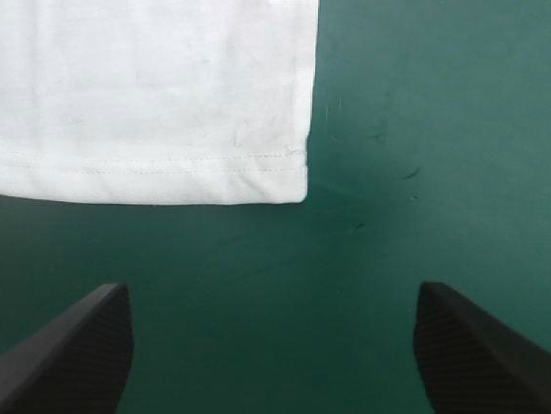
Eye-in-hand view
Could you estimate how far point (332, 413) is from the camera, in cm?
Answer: 24 cm
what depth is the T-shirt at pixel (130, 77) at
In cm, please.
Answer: 21 cm
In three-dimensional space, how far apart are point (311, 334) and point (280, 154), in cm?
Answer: 9 cm
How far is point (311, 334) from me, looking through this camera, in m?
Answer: 0.23 m
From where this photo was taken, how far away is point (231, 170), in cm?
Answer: 22 cm
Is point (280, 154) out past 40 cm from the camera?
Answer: Nope
